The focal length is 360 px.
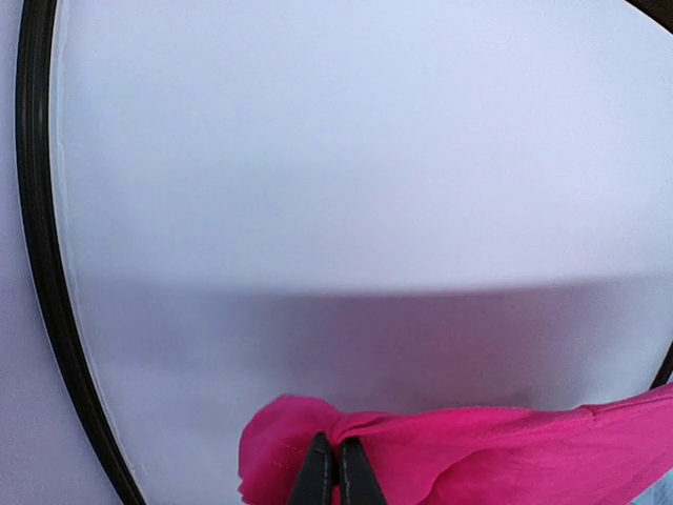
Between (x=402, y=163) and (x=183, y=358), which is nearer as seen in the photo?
(x=402, y=163)

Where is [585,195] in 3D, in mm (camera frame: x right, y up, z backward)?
(356, 81, -406)

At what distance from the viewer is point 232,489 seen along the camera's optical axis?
50.1cm

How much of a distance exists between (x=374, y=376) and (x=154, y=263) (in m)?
0.307

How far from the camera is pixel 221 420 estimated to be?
44.8 centimetres

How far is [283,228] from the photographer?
37.5cm

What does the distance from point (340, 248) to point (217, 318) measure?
0.531ft

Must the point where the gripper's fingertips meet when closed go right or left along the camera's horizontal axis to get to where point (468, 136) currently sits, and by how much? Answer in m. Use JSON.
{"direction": "right", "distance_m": 0.152}

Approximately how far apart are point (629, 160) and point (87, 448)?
2.985ft

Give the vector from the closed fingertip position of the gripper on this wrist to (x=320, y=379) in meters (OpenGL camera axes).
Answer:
(-0.012, -0.107, -0.352)

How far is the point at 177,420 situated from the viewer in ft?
1.446

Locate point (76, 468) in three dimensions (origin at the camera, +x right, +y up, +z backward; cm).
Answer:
(-34.7, -29.7, -35.1)

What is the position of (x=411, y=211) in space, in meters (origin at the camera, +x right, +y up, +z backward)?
(0.092, 0.046, -0.387)

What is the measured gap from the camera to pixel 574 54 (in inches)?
12.98

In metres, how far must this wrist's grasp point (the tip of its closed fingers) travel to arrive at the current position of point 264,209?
0.299

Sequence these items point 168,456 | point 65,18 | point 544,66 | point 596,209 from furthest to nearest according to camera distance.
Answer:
point 168,456 > point 596,209 > point 544,66 > point 65,18

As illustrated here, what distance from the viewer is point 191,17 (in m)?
0.287

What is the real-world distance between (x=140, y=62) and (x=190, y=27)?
0.203ft

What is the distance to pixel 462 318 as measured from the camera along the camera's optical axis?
442 millimetres

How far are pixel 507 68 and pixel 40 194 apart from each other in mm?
535

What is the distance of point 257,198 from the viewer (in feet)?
1.185

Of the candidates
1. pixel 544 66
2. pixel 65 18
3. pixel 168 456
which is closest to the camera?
pixel 65 18

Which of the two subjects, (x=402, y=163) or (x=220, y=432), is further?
(x=220, y=432)

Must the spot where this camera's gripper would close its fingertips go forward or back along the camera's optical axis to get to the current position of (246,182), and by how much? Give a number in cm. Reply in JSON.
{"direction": "forward", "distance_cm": 26.2}

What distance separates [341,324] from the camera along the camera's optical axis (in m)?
0.420

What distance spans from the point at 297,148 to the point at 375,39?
139 mm

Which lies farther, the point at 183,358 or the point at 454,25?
the point at 183,358
